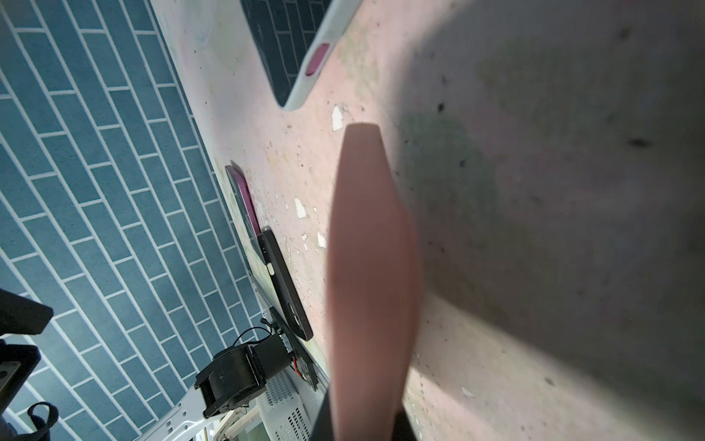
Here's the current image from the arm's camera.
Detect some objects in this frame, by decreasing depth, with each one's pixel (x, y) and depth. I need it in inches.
1. black plastic part: [294, 313]; 14.2 in
2. white-framed smartphone: [294, 39]; 4.4 in

